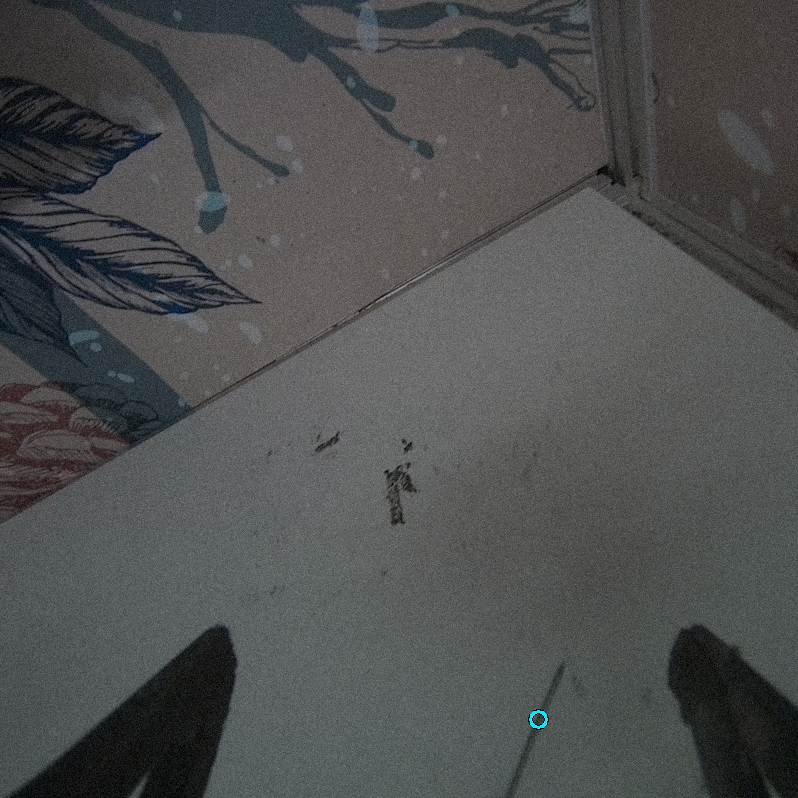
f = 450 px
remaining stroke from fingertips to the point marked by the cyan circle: 65mm
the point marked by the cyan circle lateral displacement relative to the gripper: 42mm right
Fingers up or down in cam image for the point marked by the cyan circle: Down
